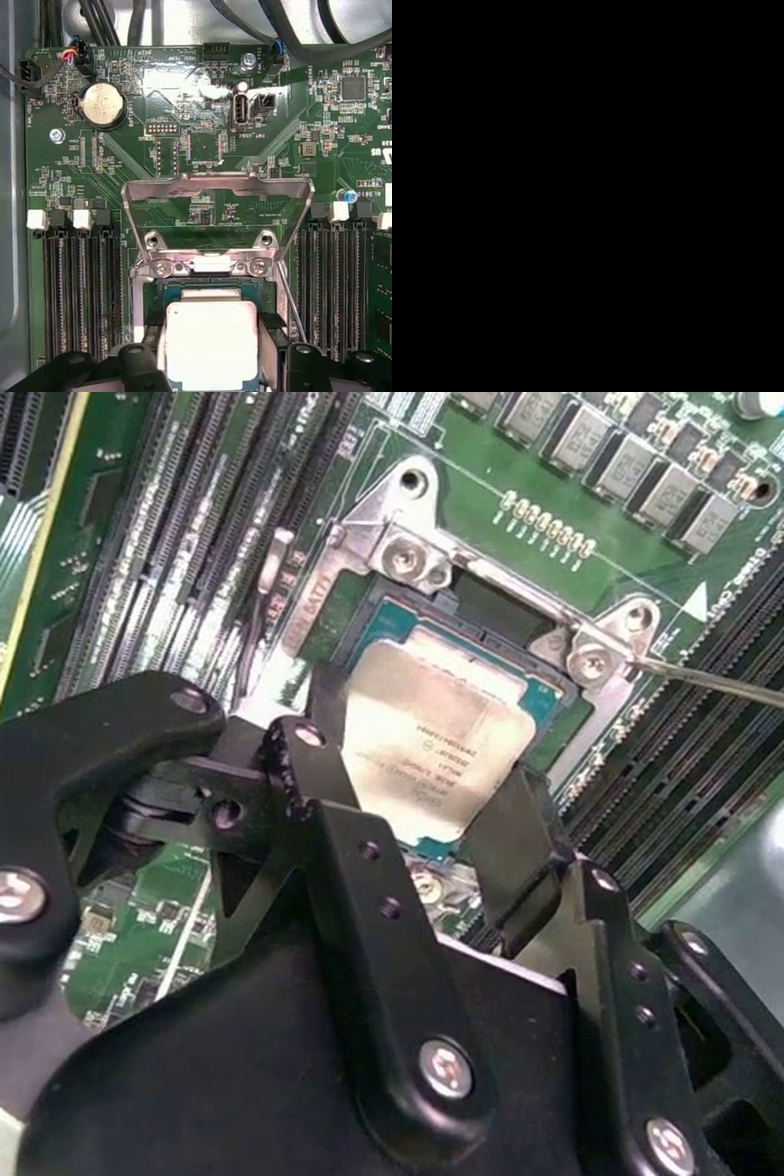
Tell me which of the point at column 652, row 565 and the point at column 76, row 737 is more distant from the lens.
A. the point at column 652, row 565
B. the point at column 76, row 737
A.
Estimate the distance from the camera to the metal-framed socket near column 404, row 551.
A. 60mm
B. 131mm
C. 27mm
B.
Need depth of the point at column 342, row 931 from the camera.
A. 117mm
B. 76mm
B.
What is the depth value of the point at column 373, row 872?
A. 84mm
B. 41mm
A.
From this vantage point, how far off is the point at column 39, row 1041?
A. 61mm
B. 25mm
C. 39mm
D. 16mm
A.
